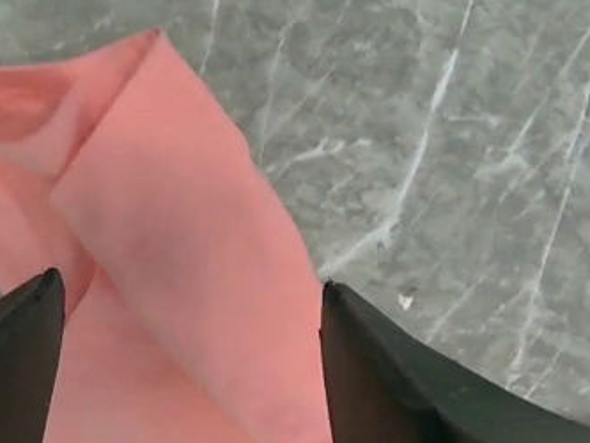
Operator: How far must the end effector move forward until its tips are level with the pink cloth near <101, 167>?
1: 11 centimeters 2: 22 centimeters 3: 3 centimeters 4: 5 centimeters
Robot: 1
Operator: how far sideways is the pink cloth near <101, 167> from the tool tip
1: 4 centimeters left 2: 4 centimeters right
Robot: 1
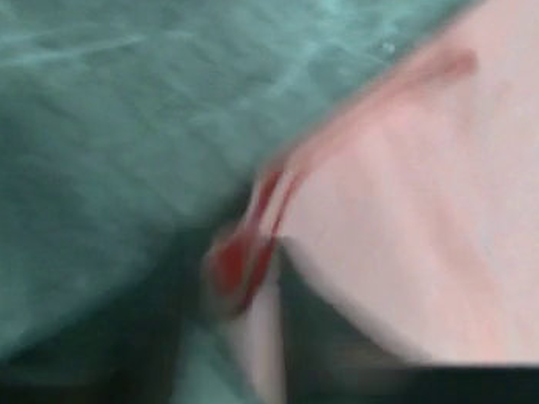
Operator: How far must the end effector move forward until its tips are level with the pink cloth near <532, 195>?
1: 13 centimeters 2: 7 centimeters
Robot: 2
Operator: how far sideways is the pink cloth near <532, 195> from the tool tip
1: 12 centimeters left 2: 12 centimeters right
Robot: 2
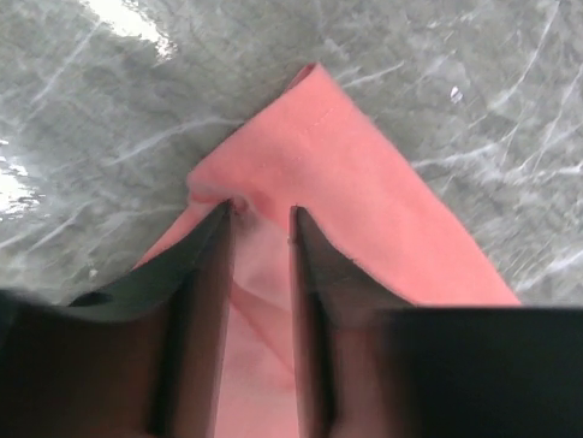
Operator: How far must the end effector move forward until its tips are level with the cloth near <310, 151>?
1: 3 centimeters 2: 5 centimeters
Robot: 2
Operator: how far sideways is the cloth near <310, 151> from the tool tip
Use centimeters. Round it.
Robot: 2 centimeters right
